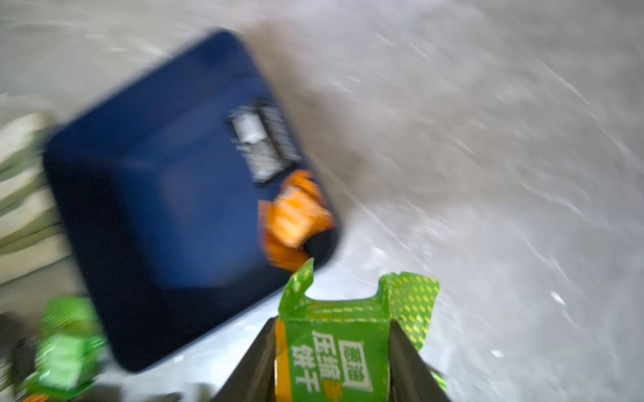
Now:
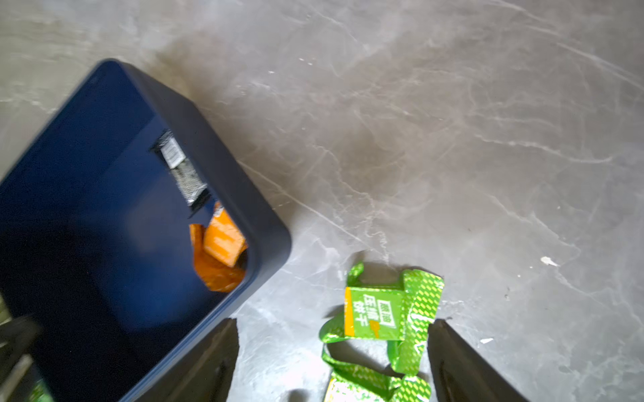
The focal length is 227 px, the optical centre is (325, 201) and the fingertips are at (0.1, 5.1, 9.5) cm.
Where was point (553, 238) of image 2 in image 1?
[566, 282]
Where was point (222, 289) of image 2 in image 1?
[284, 267]
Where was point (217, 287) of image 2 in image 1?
[279, 263]
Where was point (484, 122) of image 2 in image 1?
[530, 175]
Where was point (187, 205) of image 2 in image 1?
[252, 181]
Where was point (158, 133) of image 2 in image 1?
[233, 105]
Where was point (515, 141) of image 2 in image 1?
[551, 196]
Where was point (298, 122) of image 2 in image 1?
[370, 131]
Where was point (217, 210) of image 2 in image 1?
[282, 192]
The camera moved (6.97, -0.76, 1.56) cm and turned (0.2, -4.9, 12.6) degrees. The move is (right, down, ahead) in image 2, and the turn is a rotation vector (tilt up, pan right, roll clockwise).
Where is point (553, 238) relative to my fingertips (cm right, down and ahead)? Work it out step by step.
Match in image 1: (566, 282)
Lens distortion: small
Without the rotation = (566, 282) rotated by (-0.2, 4.9, -12.6) degrees = (626, 229)
Parallax in x = 626 - 553 = 73 px
Pixels from centre = 626 - 325 = 301 px
Depth = (focal length * move right - pixels from centre * move ahead) / parallax = (227 * 6.97 - 301 * 1.56) / 73 = (1582.19 - 469.56) / 73 = 1112.63 / 73 = 15.2 cm
Right of the camera ~ 15.3 cm
Down from the camera ~ 2.3 cm
Offset = (right, down, depth) - fingertips = (15.3, 2.3, 15.2) - (0.1, 5.1, 9.5) = (15.2, -2.8, 5.7) cm
Is that point where the fingertips would close? no
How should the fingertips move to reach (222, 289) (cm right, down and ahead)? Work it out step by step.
Match in image 1: (284, 267)
Lens distortion: small
Without the rotation = (284, 267) rotated by (-0.2, 4.9, -12.6) degrees = (319, 272)
Parallax in x = 319 - 222 = 97 px
Pixels from centre = 319 - 325 = -6 px
Depth = (focal length * move right - pixels from centre * move ahead) / parallax = (227 * 6.97 - (-6) * 1.56) / 97 = (1582.19 - (-9.36)) / 97 = 1591.55 / 97 = 16.4 cm
Right of the camera ~ -7.5 cm
Down from the camera ~ 6.0 cm
Offset = (right, down, depth) - fingertips = (-7.5, 6.0, 16.4) - (0.1, 5.1, 9.5) = (-7.6, 0.9, 6.9) cm
Is that point where the fingertips would close? no
